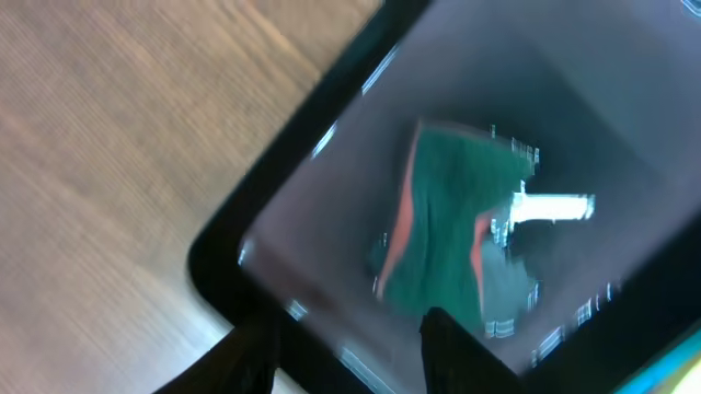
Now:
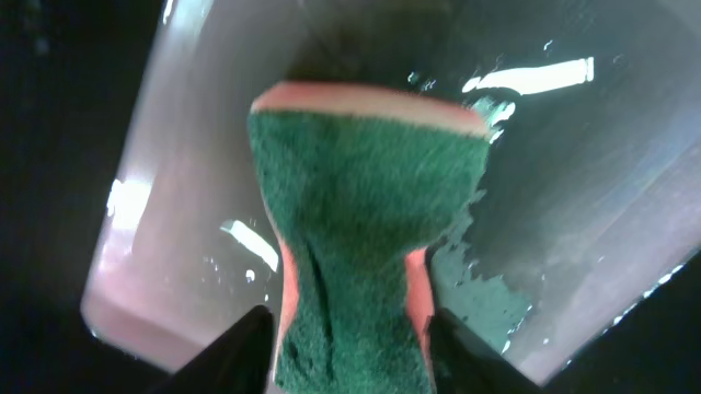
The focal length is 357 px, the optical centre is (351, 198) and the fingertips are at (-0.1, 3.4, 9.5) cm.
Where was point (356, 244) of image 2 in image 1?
[462, 199]
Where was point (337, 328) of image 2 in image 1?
[436, 252]
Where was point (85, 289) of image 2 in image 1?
[251, 224]
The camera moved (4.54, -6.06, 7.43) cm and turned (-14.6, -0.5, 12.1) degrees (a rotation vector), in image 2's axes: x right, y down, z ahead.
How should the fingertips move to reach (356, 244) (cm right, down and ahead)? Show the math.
In image 1: (462, 199)
Lens distortion: small
With the camera's turn undone = (462, 199) rotated by (14.6, 0.5, -12.1) degrees = (458, 81)
Parallax in y = 81 - 244 = -163 px
Pixels from centre = 81 - 198 = -117 px
Depth = (focal length * move down - pixels from centre * move ahead) / parallax = (357 * (-6.06) - (-117) * 7.43) / (-163) = (-2163.42 - (-869.31)) / (-163) = -1294.11 / (-163) = 7.9 cm
Right of the camera = (x - centre x) * depth / focal length = (356 - 351) * 7.9 / 357 = 0.1 cm
Down from the camera = (y - centre y) * depth / focal length = (244 - 198) * 7.9 / 357 = 1.0 cm
Offset = (right, down, depth) - fingertips = (0.1, 1.0, 7.9) - (-0.1, 3.4, 9.5) = (0.2, -2.4, -1.6) cm
Would the fingertips close on that exact spot? no
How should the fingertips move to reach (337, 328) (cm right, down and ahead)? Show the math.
In image 1: (436, 252)
Lens distortion: small
With the camera's turn undone = (436, 252) rotated by (14.6, 0.5, -12.1) degrees = (439, 142)
Parallax in y = 142 - 328 = -186 px
Pixels from centre = 142 - 198 = -56 px
Depth = (focal length * move down - pixels from centre * move ahead) / parallax = (357 * (-6.06) - (-56) * 7.43) / (-186) = (-2163.42 - (-416.08)) / (-186) = -1747.34 / (-186) = 9.4 cm
Right of the camera = (x - centre x) * depth / focal length = (337 - 351) * 9.4 / 357 = -0.4 cm
Down from the camera = (y - centre y) * depth / focal length = (328 - 198) * 9.4 / 357 = 3.4 cm
Offset = (right, down, depth) - fingertips = (-0.4, 3.4, 9.4) - (-0.1, 3.4, 9.5) = (-0.3, 0.0, -0.1) cm
Would the fingertips close on that exact spot? yes
